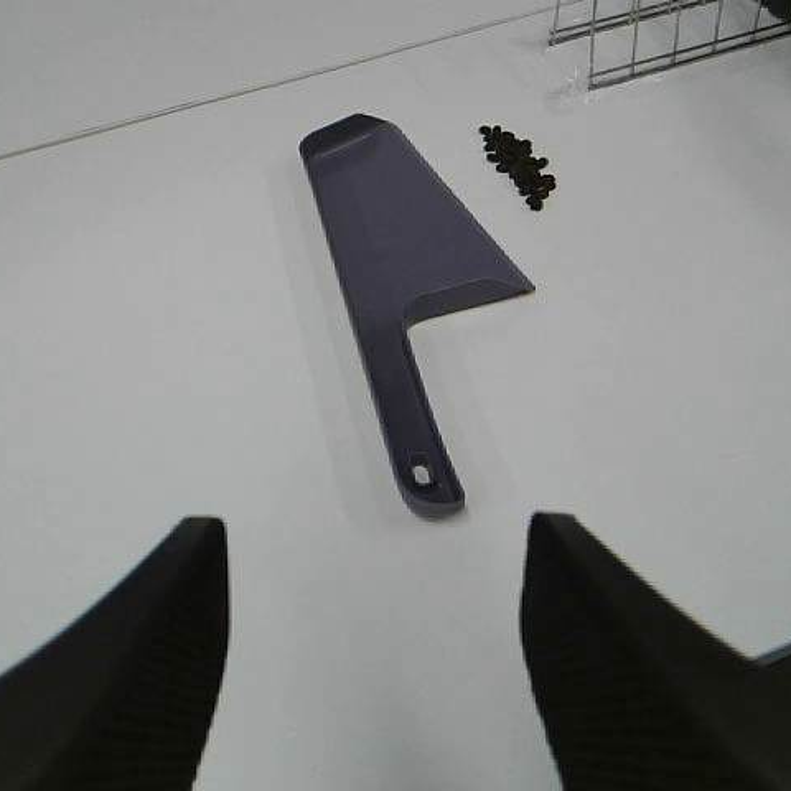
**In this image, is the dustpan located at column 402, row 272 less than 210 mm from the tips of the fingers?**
no

